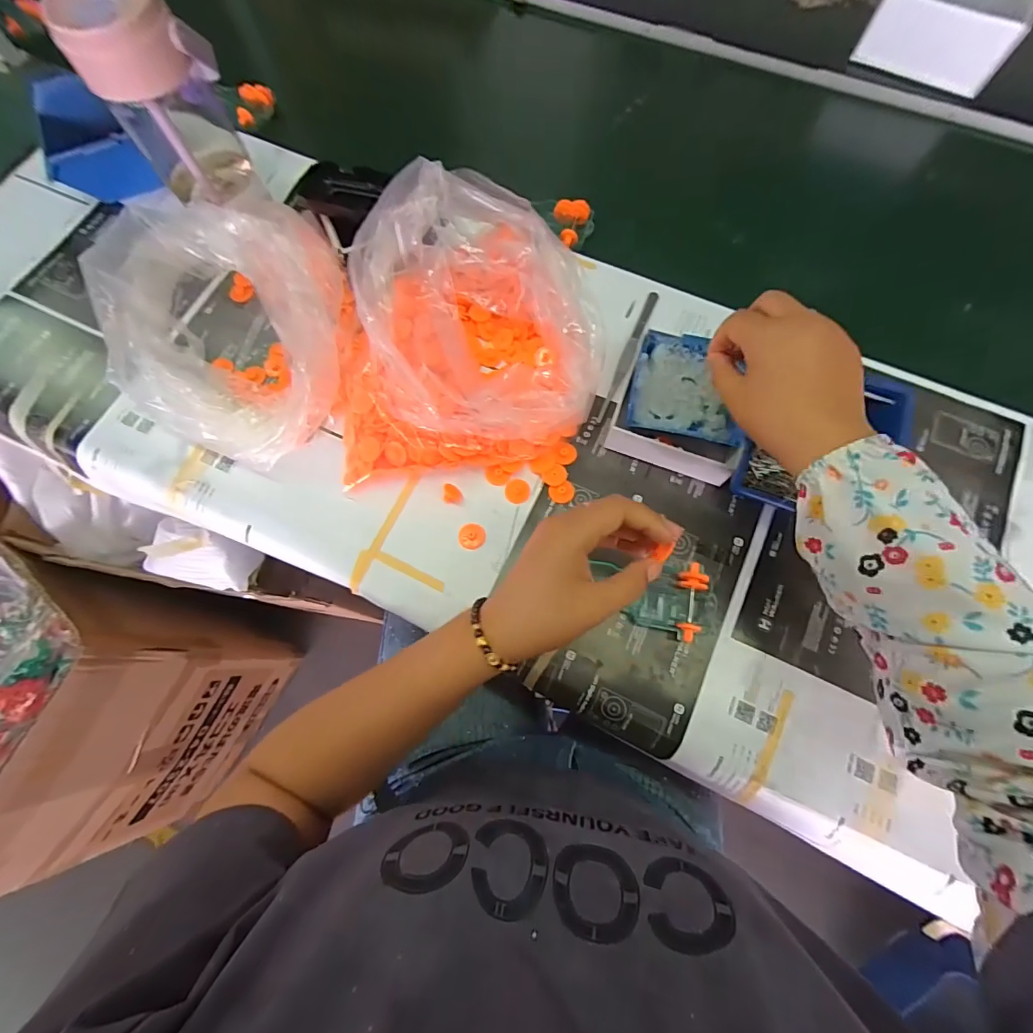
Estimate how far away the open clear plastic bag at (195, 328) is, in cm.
39.1
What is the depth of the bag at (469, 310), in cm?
39.2
